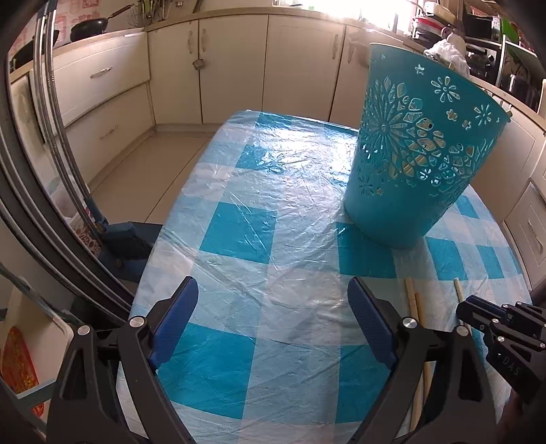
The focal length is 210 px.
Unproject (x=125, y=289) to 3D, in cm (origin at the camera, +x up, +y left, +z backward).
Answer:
(-14.0, 30.3, -34.4)

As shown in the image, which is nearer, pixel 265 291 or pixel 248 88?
pixel 265 291

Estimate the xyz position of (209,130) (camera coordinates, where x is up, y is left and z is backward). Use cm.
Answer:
(57.1, 38.9, -118.2)

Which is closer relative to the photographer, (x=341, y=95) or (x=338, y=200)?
(x=338, y=200)

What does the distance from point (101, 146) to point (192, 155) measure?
52.2 cm

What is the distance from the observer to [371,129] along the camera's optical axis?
0.439 ft

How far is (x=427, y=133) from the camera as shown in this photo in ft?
0.308

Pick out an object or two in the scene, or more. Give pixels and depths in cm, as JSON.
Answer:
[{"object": "teal cut-out basket", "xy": [419, 154], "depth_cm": 10.6}]

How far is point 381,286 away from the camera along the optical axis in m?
0.148

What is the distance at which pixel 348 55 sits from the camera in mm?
727

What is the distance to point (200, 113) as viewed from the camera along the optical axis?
109.3 centimetres

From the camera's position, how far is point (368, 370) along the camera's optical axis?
0.337 feet

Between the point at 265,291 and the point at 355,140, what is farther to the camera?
the point at 355,140

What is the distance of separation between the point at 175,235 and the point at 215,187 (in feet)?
0.224

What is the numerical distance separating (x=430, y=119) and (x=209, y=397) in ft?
0.687

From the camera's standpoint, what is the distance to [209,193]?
0.661 feet

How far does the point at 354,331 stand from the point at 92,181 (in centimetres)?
121.0

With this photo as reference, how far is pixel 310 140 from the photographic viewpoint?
0.957 ft
